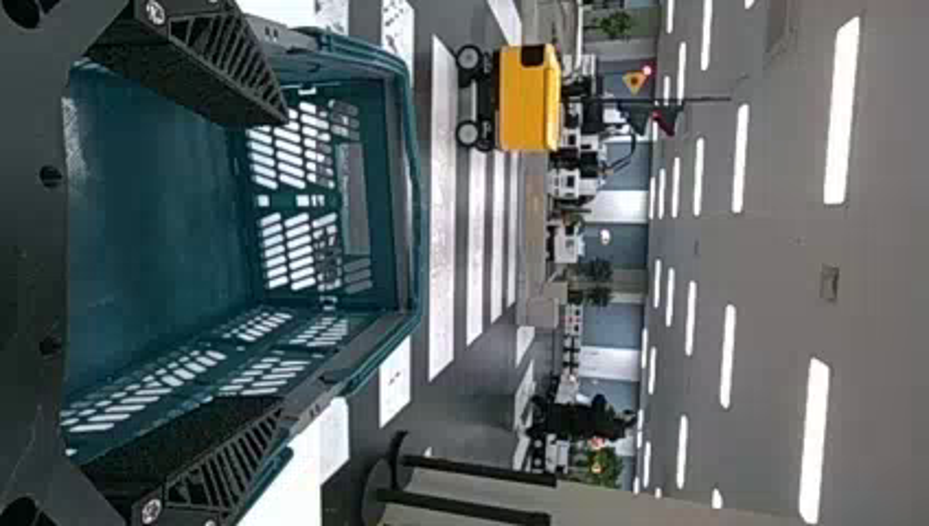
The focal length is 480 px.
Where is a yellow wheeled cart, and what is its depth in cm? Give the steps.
Pixel: (531, 99)
Edges: (508, 47), (508, 150)
Size in pixels = 150 - 47 = 103 px
True size ~ 71.2 cm
Distance from the camera = focal length * true size / size in pixels = 480 * 71.2 / 103 = 331.8 cm
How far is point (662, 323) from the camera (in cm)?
1084.4
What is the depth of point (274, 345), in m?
0.337
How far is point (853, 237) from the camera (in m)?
3.117
